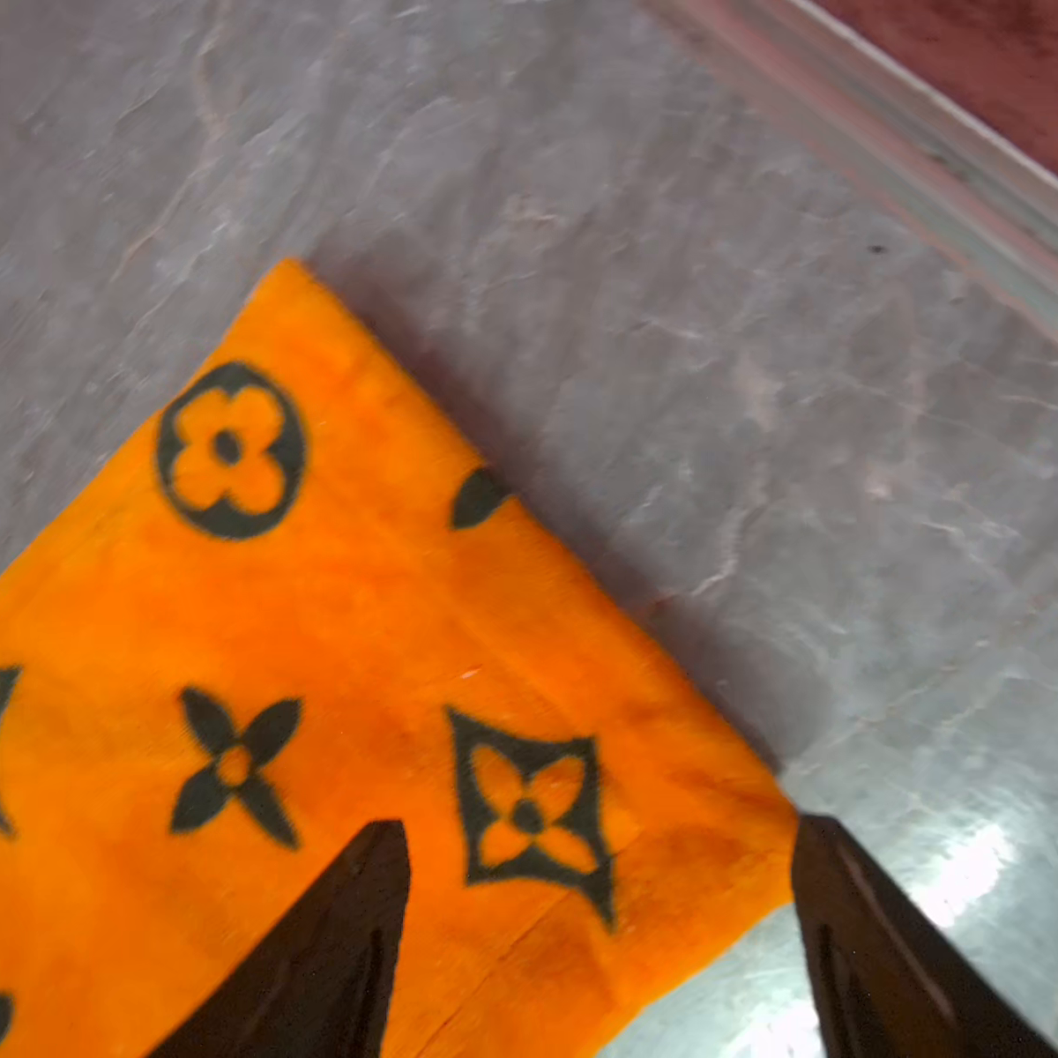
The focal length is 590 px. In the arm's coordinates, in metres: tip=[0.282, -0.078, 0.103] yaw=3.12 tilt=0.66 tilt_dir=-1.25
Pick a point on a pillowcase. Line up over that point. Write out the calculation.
Pillowcase: pixel (307, 641)
Where the gripper would land: (660, 761)
Offset right in the picture ≈ -0.117 m
Offset up in the picture ≈ 0.028 m
Picture right, in the arm's axes = (cos(yaw), sin(yaw)) = (cos(3.12), sin(3.12)) = (-1.000, 0.022)
Picture up, in the arm's axes = (-sin(yaw), cos(yaw)) = (-0.022, -1.000)
Move = offset right · picture right + offset up · picture up = -0.117 · (-1.000, 0.022) + 0.028 · (-0.022, -1.000) = (0.116, -0.031) m
Target = tip + move = (0.282, -0.078) + (0.116, -0.031) = (0.398, -0.109) m
Distance to move = √(0.116² + (-0.031)²) = 0.120 m
Already lined up (within 0.02 m)? 0.120 ≥ 0.02, so no
